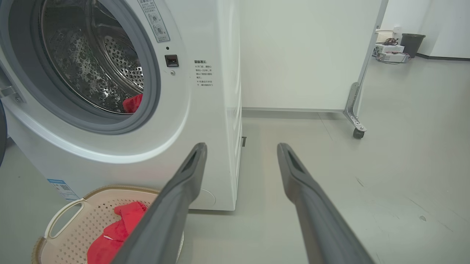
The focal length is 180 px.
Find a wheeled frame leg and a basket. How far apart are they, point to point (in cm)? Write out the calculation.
Wheeled frame leg: pixel (361, 129), depth ≈ 84.9 cm
Basket: pixel (61, 248), depth ≈ 39.9 cm
Difference in the image plane ≈ 107.2 cm
Depth difference = 84.9 - 39.9 = 45.0 cm
Straight-line distance = √(difference in the image plane² + depth difference²) = √(107.2² + 45.0²) = 116.3 cm
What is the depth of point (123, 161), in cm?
45.4
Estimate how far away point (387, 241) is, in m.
0.483
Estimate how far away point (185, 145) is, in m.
0.412
